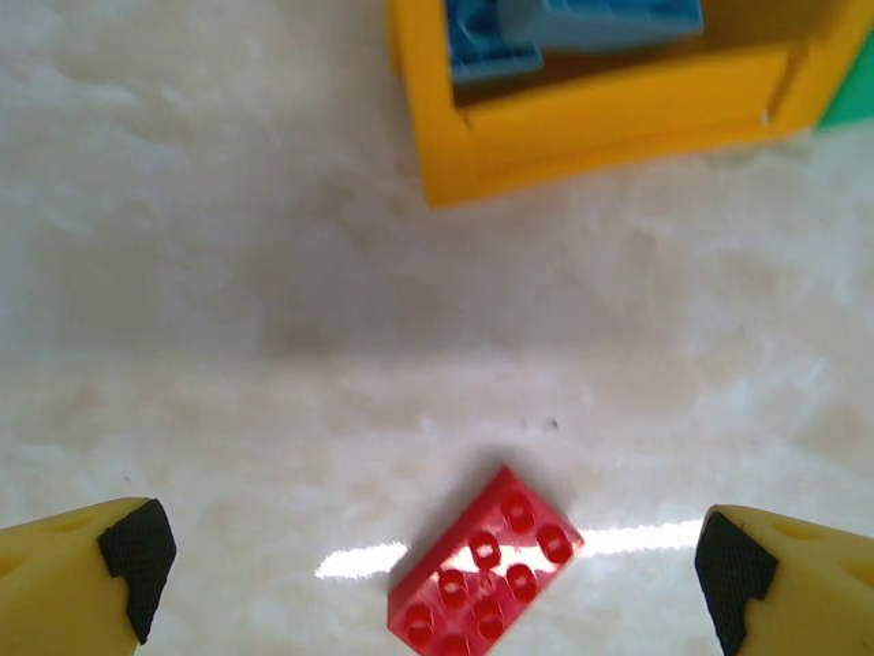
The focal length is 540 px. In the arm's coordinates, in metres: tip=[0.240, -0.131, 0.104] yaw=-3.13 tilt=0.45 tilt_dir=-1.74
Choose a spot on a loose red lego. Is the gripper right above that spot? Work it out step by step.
Loose red lego: pixel (484, 582)
Going straight down, the gripper lands at: (408, 426)
Error right in the image ≈ 0.024 m
Error up in the image ≈ -0.047 m
Image right, in the arm's axes = (cos(yaw), sin(yaw)) = (cos(-3.13), sin(-3.13)) = (-1.000, -0.012)
Image up, in the arm's axes = (-sin(yaw), cos(yaw)) = (0.012, -1.000)
Move = error right * image right + error up * image up = 0.024 * (-1.000, -0.012) + (-0.047) * (0.012, -1.000) = (-0.025, 0.047) m
Goal = tip + move = (0.240, -0.131) + (-0.025, 0.047) = (0.215, -0.084) m
Distance to move = sqrt((-0.025)^2 + 0.047^2) = 0.053 m
Lined up (within 0.02 m)? 0.053 >= 0.02, so no
